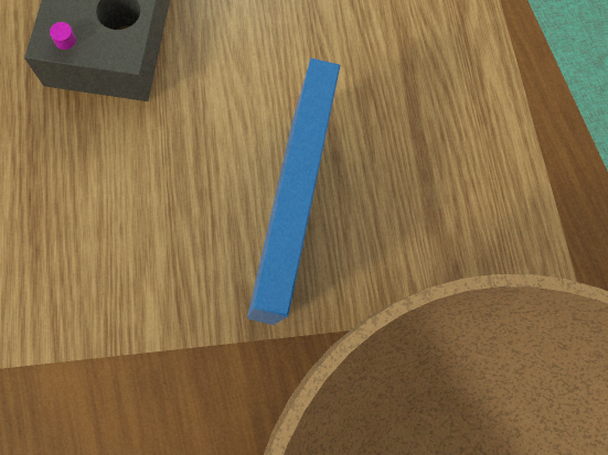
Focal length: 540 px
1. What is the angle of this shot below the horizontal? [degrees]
about 75 deg
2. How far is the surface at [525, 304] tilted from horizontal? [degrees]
about 78 deg
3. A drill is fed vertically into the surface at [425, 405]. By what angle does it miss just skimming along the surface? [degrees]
about 56 deg
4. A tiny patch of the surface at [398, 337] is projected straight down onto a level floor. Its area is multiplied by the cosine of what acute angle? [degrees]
about 57 deg
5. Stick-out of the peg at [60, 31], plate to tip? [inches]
about 0.3in
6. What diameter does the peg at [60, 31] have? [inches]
about 0.4in
